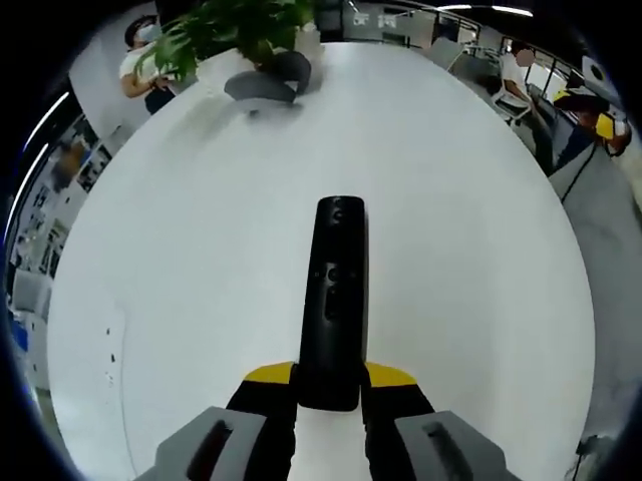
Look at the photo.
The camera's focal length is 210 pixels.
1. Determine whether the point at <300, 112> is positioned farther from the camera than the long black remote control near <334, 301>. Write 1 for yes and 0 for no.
1
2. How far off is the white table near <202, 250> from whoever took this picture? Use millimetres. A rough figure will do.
167 mm
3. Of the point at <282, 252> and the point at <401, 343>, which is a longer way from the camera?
the point at <282, 252>
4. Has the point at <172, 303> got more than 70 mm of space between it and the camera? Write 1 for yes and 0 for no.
1
